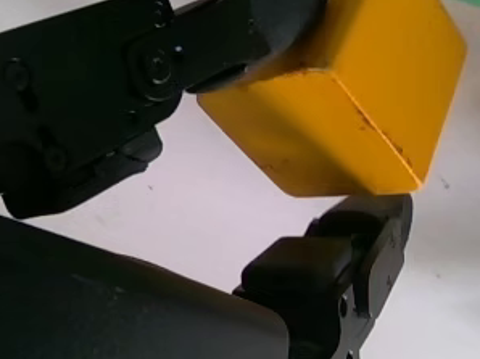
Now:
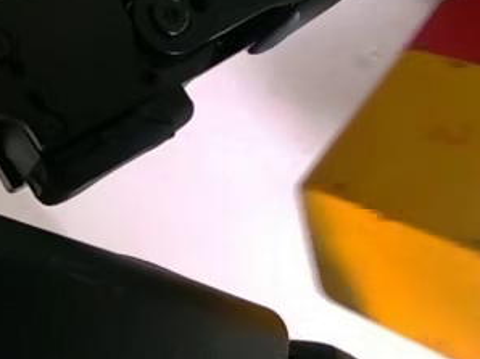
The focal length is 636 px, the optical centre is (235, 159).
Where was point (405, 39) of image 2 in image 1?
out of view
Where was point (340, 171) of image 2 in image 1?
moved
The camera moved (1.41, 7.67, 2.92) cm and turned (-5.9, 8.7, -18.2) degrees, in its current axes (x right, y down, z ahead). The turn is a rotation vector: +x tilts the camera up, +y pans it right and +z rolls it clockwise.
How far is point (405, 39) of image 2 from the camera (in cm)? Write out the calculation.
In image 1: out of view, so can't triangulate
Estimated depth ≈ 22.1 cm
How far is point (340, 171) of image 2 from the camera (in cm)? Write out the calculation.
In image 1: it moved, so can't triangulate
Estimated depth ≈ 13.9 cm
